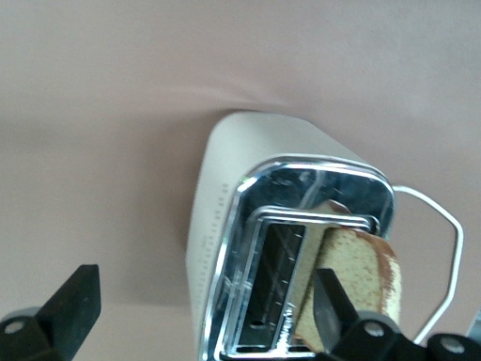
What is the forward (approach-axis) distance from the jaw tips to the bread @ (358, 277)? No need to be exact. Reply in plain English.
To be level with the bread @ (358, 277), the gripper must still advance 5 inches.
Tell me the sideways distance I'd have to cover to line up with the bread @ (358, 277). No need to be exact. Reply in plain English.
Taken left-right from the claw, the bread @ (358, 277) is located 4 inches right.
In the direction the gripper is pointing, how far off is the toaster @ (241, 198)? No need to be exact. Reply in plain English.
The forward distance from the fingertips along the approach axis to the toaster @ (241, 198) is 5 inches.
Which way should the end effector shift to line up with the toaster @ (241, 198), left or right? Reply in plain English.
To bring the tool in line with the toaster @ (241, 198), nudge it right.
